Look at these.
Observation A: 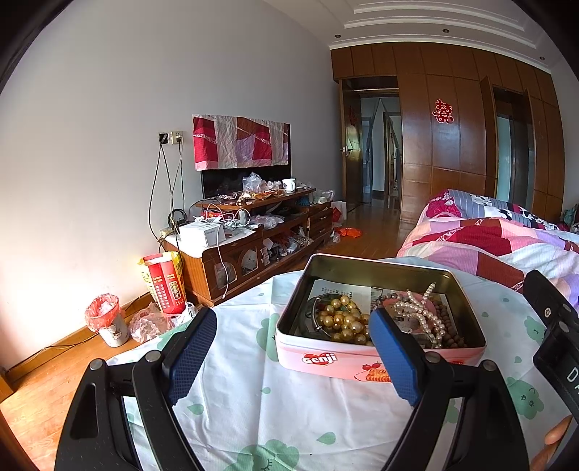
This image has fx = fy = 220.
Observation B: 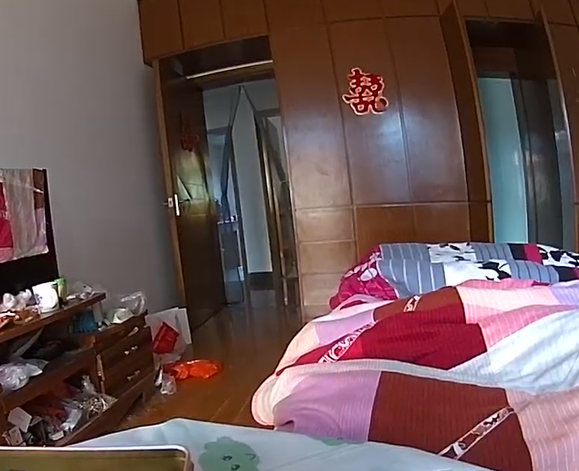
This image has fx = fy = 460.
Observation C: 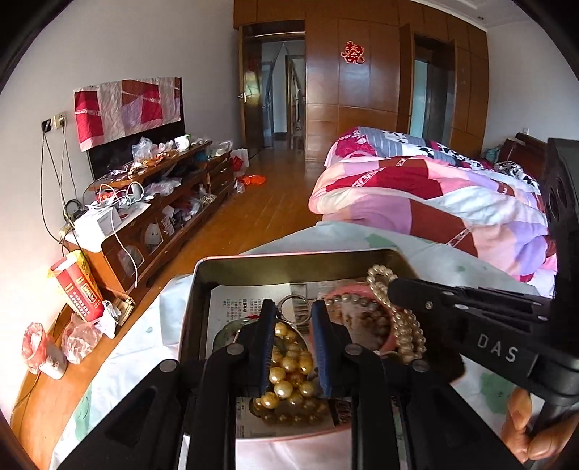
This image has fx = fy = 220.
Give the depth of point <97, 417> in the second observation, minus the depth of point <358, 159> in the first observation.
-1849 mm
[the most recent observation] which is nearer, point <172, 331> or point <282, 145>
point <172, 331>
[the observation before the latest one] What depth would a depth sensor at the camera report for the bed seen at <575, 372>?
approximately 489 mm
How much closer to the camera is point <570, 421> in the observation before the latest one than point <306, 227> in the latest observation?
1115 mm
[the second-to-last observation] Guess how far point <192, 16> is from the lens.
approximately 3147 mm
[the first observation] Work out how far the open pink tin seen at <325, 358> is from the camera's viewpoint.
approximately 166 mm
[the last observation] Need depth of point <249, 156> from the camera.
approximately 2906 mm
